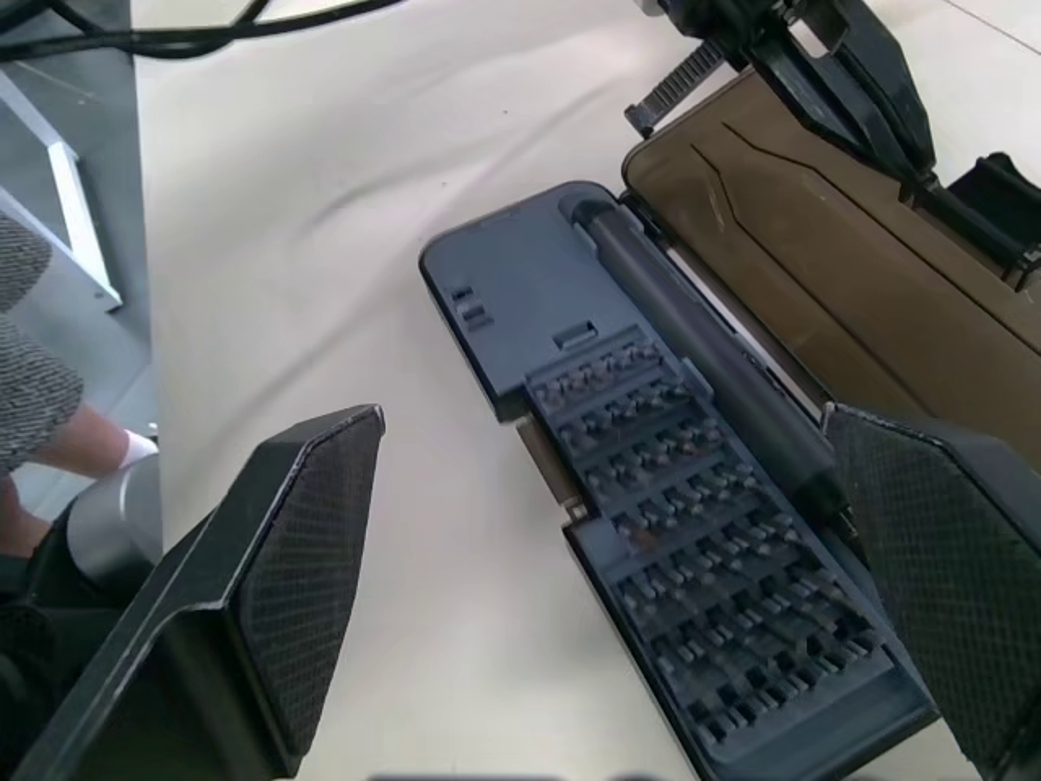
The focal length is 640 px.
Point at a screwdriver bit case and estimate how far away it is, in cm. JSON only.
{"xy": [783, 679], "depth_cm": 15.2}
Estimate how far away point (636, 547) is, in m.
0.175
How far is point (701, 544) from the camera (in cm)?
17.3
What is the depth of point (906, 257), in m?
0.192
